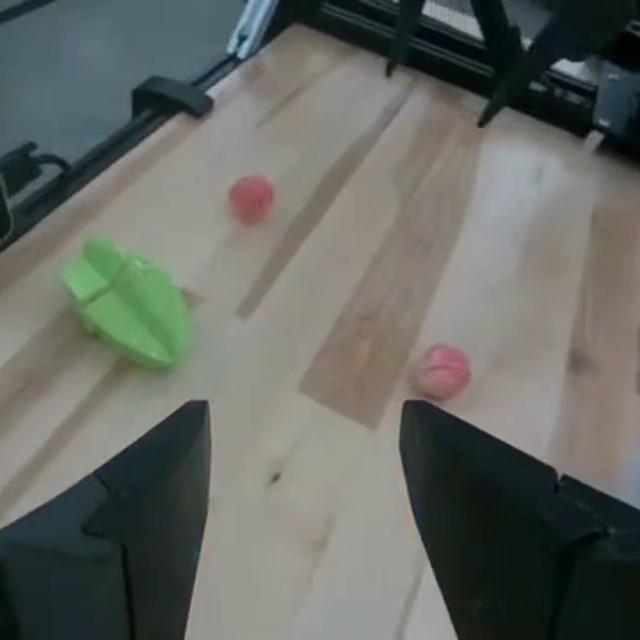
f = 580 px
how much do we shift the wrist sideways to center the fingers on the star fruit located at [125, 303]

7.2 cm left.

How far away along the pointing direction is the star fruit located at [125, 303] from the gripper fingertips?

Around 17.0 cm.

